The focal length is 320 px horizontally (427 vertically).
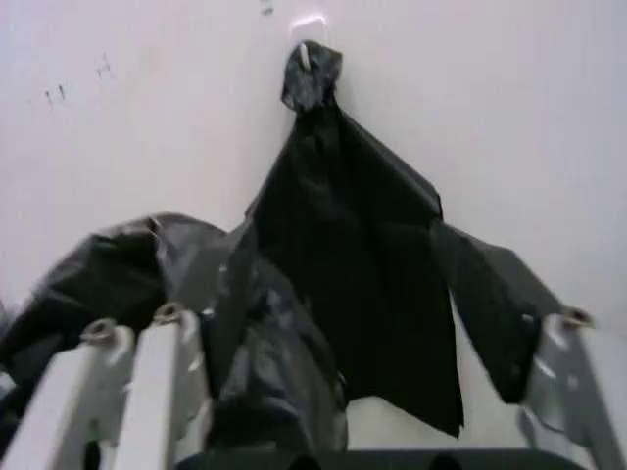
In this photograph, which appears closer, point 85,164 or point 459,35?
point 459,35

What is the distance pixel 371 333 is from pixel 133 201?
0.431 m

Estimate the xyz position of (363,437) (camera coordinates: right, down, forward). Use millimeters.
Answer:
(94, 259, 545)

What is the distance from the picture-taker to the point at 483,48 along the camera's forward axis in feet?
1.206

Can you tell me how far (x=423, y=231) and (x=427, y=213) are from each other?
0.67 inches

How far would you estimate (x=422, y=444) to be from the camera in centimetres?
51.2

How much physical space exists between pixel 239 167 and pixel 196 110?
3.60 inches

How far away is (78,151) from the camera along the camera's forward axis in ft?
1.800

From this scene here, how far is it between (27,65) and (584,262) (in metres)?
0.864

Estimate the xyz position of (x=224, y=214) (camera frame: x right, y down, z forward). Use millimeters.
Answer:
(-136, -26, 509)

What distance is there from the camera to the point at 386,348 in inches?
18.04

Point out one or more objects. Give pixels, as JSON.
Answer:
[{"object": "garbage bag", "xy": [118, 265]}]

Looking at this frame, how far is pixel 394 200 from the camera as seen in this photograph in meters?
0.390

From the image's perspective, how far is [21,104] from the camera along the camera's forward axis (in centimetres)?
55.2

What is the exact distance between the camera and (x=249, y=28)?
0.432 meters

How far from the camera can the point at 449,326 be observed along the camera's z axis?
39.3 centimetres

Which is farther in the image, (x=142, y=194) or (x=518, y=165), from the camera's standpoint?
(x=142, y=194)
